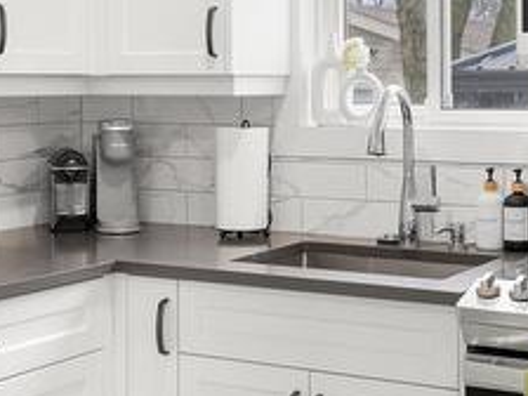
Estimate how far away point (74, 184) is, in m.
3.190
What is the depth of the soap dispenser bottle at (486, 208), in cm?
280.7
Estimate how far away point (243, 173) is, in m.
3.025
